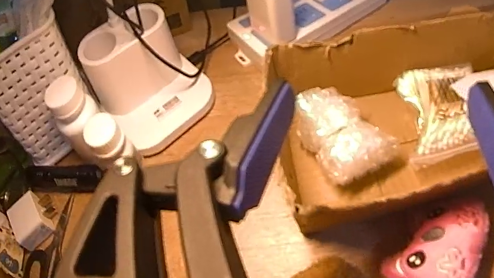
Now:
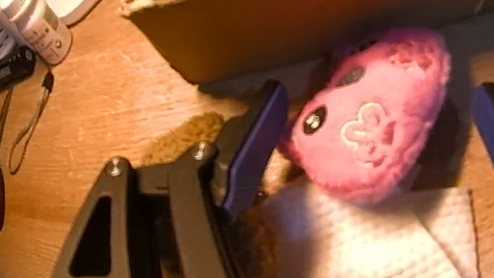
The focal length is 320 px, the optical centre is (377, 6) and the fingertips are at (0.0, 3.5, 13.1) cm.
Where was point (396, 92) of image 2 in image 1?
[464, 241]
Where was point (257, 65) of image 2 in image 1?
[354, 221]
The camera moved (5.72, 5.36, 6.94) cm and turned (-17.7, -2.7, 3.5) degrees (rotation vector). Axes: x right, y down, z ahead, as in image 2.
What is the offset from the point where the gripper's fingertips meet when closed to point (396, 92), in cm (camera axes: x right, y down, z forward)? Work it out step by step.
In image 1: (464, 241)
Lens distortion: too large to triangulate
Depth by eye ≈ 10.2 cm
Right of the camera = (x - centre x) × depth / focal length = (396 - 377) × 10.2 / 320 = 0.6 cm
Down from the camera = (y - centre y) × depth / focal length = (92 - 6) × 10.2 / 320 = 2.7 cm
Offset = (right, down, depth) - fingertips = (0.6, 2.7, 10.2) - (0.0, 3.5, 13.1) = (0.6, -0.8, -2.9) cm
Would closing now pinch that exact spot? maybe
